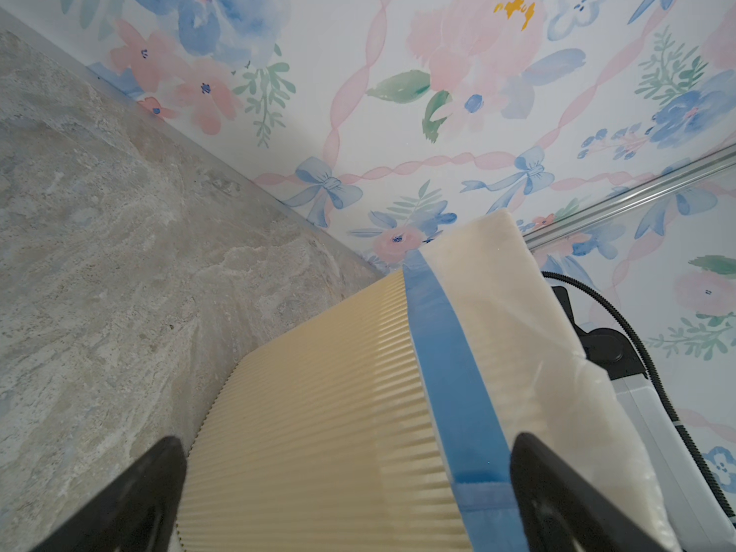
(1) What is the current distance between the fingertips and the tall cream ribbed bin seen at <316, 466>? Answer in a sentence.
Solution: The Euclidean distance from the gripper fingertips to the tall cream ribbed bin seen at <316, 466> is 12.2 cm.
